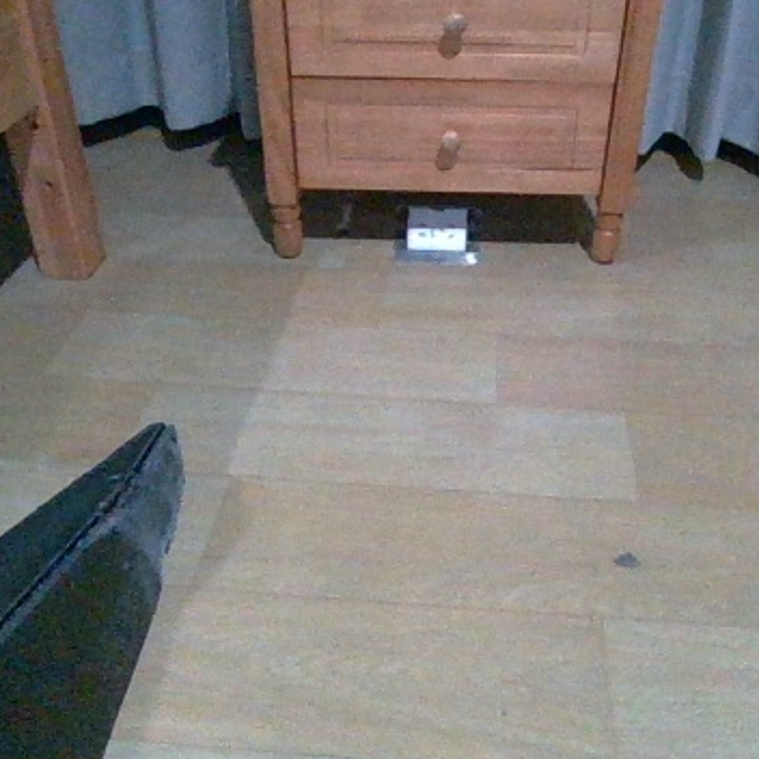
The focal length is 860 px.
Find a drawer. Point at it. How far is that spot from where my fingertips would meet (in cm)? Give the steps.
Where the fingertips would meet: at (518, 463), depth ≈ 10.2 cm
Drawer: at (374, 11), depth ≈ 92.9 cm
Ahead = object depth − fingertip depth = 92.9 − 10.2 = 82.7 cm
Right of the fingertips ≈ -8.4 cm
Down from the fingertips ≈ -31.3 cm
Straight-line distance = √(ahead² + right² + down²) = √(82.7² + (-8.4)² + (-31.3)²) = 88.8 cm
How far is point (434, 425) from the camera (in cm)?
87.8
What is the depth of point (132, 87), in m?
1.294
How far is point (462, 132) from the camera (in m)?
1.001
